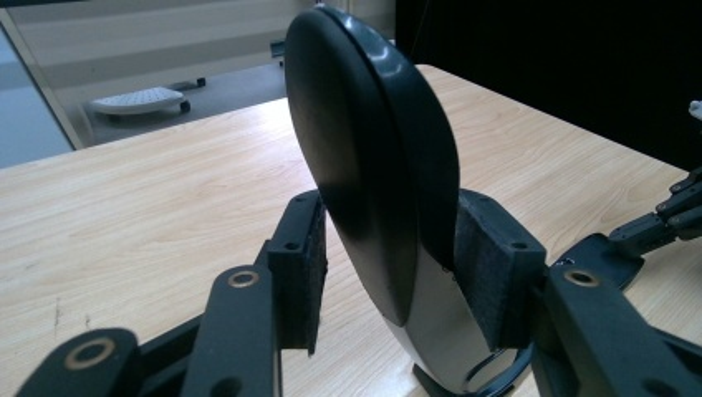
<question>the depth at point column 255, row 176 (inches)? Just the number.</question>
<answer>17</answer>
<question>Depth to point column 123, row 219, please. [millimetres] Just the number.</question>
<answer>374</answer>
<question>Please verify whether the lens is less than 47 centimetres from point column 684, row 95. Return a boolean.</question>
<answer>false</answer>
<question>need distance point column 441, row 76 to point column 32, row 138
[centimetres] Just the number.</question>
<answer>131</answer>
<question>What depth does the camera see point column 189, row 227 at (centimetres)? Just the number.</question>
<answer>36</answer>
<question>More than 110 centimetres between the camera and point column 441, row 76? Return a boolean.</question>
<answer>false</answer>
